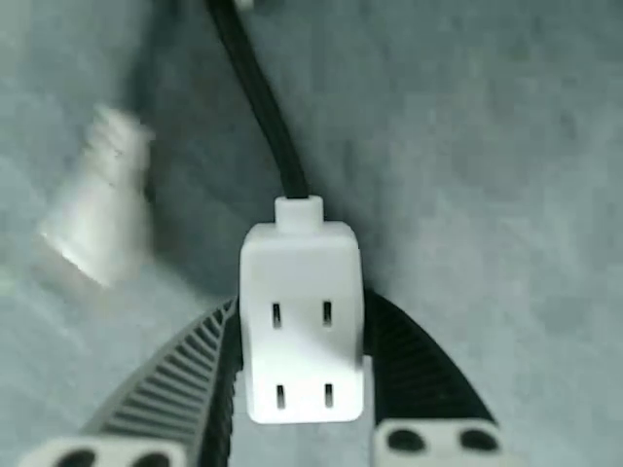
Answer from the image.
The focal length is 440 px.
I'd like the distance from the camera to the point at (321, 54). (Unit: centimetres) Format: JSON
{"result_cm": 11.4}
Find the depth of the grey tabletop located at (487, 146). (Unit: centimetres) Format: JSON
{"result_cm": 12.1}
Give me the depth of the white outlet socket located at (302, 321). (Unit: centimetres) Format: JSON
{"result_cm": 11.2}
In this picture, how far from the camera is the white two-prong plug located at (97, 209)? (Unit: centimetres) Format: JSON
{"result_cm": 13.0}
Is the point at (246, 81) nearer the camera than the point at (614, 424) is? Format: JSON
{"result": true}
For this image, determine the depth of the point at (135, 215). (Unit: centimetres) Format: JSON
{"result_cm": 13.1}
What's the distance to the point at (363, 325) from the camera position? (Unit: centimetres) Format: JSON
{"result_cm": 11.5}
